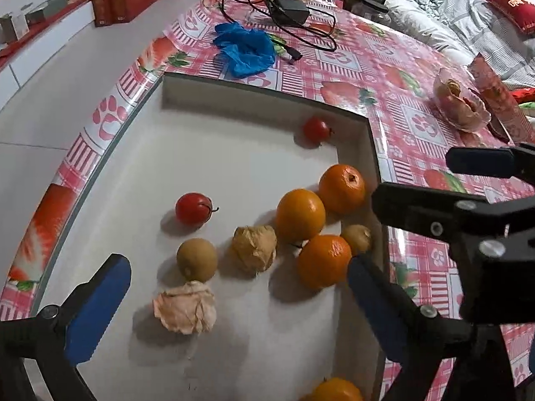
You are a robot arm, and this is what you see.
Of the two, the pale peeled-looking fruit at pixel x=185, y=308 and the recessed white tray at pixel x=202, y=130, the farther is the recessed white tray.
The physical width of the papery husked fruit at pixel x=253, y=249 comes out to 3.0 cm.
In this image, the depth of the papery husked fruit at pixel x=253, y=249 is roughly 15.2 cm.
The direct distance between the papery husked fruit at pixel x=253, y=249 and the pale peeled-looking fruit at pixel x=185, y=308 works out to 5.4 cm.
